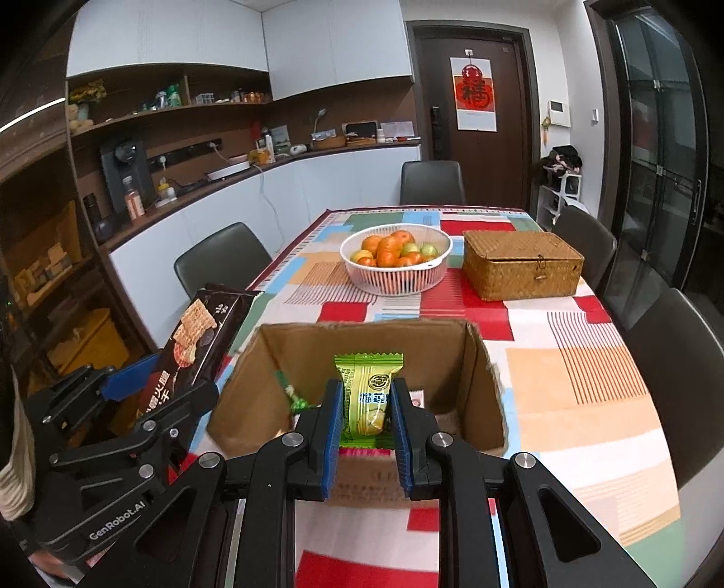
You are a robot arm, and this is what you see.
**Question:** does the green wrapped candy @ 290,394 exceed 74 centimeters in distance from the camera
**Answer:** no

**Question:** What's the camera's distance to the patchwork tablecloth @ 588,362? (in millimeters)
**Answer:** 358

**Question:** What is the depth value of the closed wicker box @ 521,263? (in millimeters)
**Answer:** 474

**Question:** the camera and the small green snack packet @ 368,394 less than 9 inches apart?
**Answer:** yes

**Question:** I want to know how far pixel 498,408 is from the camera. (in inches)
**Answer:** 7.0

